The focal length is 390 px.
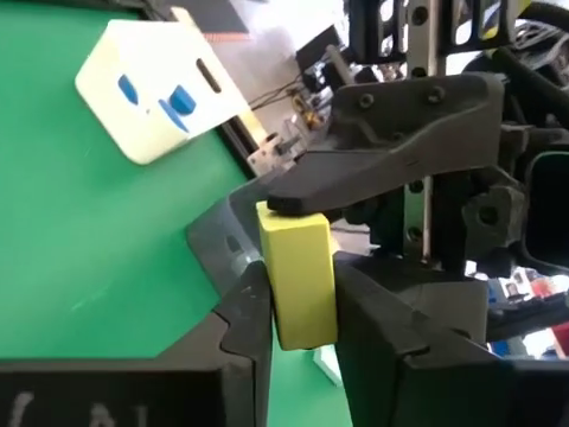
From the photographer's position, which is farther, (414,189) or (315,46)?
(315,46)

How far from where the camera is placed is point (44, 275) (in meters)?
0.29

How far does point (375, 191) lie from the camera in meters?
0.11

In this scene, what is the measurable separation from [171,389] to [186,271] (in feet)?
1.33

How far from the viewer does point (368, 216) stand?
0.18 meters

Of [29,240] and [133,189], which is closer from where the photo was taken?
[29,240]

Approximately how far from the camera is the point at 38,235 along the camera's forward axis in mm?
305

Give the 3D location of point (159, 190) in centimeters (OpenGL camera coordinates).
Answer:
(-14.9, 2.7, -44.9)

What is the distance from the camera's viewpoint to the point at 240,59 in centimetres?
304.2

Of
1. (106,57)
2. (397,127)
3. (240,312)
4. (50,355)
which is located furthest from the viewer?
(106,57)

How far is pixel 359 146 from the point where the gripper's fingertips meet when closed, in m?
0.05

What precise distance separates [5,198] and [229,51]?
292.7 centimetres

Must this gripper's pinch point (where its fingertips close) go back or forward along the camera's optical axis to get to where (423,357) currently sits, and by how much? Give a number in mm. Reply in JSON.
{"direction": "back", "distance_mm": 51}

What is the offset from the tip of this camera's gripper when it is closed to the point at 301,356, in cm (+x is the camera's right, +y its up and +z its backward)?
(1.9, -17.7, -42.1)

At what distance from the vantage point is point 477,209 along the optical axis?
0.15 m

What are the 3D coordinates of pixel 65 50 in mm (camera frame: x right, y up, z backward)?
(-250, 186, -423)

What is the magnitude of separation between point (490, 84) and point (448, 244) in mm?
64

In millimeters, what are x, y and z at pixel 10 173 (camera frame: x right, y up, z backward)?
(-231, 34, -308)

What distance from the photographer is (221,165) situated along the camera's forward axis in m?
0.58

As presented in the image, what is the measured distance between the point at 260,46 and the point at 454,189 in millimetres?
3716

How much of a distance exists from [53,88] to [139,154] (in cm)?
10.8

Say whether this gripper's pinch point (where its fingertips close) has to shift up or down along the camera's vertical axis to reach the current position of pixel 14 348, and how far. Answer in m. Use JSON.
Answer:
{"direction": "down", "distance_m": 0.074}

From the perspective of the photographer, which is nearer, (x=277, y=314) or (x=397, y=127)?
(x=277, y=314)

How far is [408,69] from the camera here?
0.15 meters

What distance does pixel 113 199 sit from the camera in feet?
1.27

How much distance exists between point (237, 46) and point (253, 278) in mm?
3328

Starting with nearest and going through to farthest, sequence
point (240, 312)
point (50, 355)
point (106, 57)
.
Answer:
1. point (240, 312)
2. point (50, 355)
3. point (106, 57)
